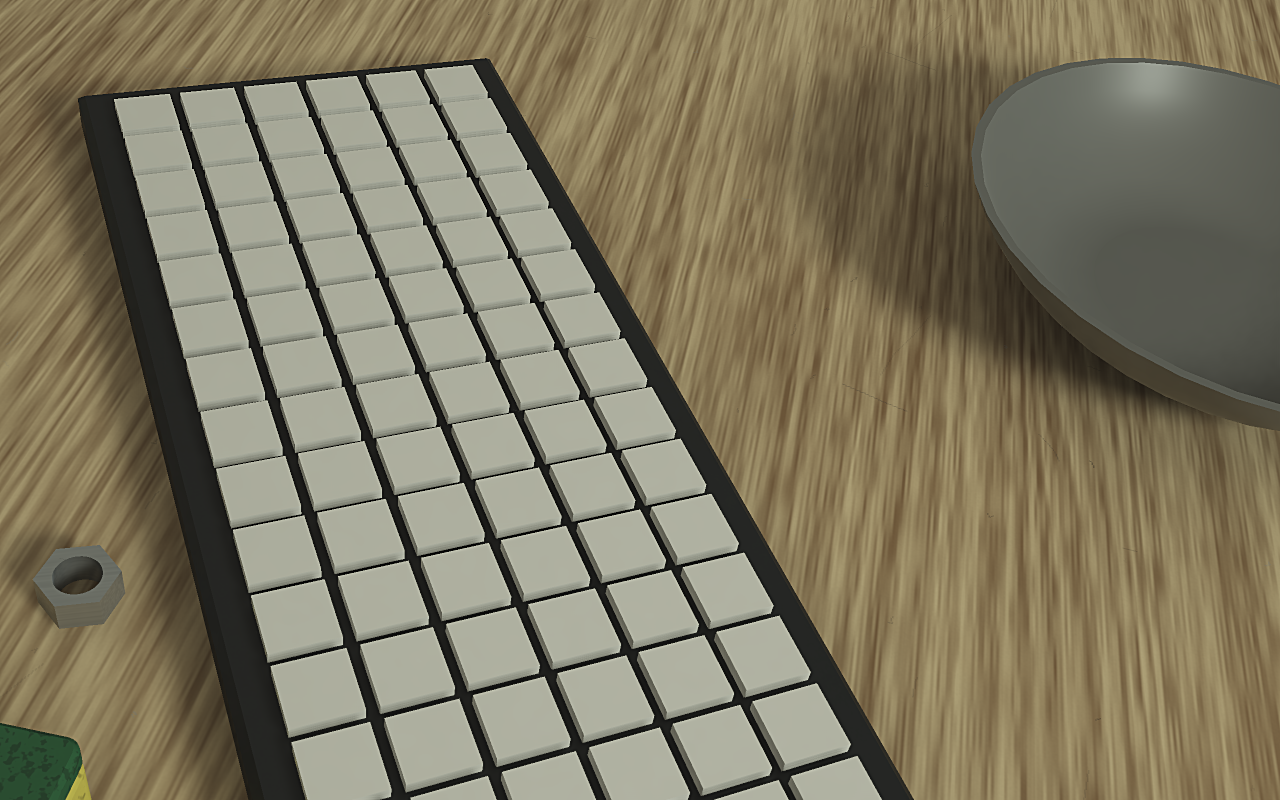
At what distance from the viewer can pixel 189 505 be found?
335mm

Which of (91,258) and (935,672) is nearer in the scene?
(935,672)

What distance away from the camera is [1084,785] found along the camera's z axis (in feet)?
1.094

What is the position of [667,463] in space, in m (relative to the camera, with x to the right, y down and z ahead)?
(0.007, 0.016, 0.362)

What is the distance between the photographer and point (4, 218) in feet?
1.361

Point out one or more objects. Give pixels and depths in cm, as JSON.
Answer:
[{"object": "nut", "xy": [71, 571], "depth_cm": 33.0}]

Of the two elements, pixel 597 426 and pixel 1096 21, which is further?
pixel 1096 21

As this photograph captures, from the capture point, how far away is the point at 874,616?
1.178 ft

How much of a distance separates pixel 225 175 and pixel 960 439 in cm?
22.0

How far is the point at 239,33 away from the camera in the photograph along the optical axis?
0.497 m

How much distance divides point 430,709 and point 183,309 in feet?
0.444

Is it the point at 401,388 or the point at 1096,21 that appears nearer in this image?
the point at 401,388

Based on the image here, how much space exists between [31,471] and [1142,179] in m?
0.362

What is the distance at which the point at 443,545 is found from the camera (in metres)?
0.335

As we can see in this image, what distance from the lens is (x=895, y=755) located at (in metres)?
0.332

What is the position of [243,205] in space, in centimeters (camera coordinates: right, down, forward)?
(-11.1, -5.4, 40.8)

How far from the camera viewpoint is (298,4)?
1.691 ft

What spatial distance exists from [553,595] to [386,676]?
44 millimetres
